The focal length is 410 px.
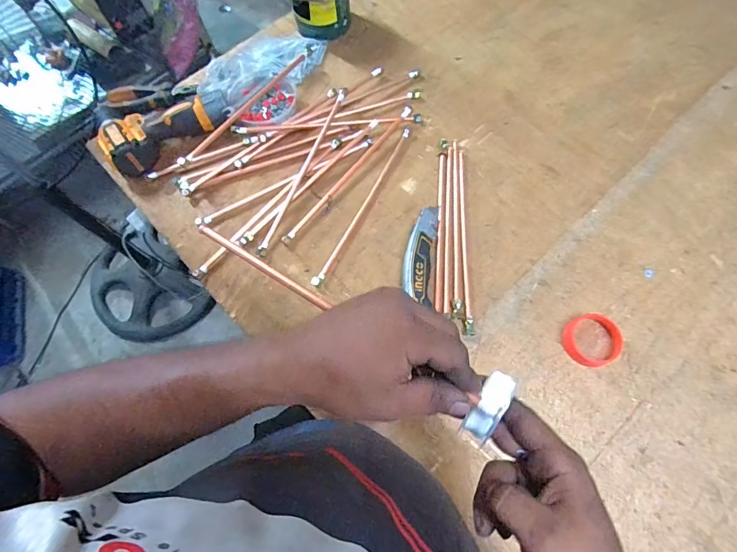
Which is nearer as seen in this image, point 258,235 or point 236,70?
point 258,235

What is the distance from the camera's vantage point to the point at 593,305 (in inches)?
21.95

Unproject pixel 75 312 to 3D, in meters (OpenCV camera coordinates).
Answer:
(-1.092, 0.135, 1.539)

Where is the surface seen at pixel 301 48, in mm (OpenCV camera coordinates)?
(-120, -409, 731)

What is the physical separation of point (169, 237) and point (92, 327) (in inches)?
42.32

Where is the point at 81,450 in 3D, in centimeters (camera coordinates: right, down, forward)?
(-18.2, 11.1, 26.2)

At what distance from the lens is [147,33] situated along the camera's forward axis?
1510mm

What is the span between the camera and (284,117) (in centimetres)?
68.7

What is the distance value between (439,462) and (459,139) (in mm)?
487

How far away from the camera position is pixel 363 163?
651 millimetres

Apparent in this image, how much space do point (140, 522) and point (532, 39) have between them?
0.860m

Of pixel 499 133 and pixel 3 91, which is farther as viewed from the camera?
pixel 3 91

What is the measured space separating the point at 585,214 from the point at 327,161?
0.404 metres

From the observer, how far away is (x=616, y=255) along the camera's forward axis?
0.584 meters

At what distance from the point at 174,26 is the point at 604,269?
1.620m

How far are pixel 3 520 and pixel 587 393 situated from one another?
1.833 ft

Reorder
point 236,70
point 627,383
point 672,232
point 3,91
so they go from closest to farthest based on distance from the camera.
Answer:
1. point 627,383
2. point 672,232
3. point 236,70
4. point 3,91

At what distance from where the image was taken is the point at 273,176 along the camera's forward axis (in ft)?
2.164

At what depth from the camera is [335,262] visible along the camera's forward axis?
599mm

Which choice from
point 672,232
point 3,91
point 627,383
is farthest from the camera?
point 3,91

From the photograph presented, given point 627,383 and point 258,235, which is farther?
point 258,235

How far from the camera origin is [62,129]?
1.528 meters

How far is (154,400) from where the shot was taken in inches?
10.37
